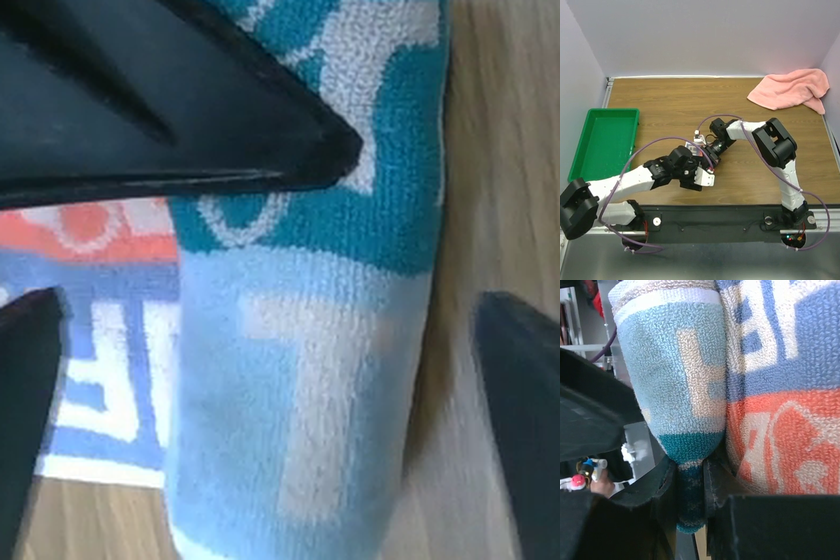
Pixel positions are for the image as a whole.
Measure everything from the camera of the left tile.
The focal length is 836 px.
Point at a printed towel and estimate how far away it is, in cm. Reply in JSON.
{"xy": [296, 330], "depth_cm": 16.4}
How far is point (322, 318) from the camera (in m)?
0.163
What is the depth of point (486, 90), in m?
0.181
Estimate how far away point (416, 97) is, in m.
0.161
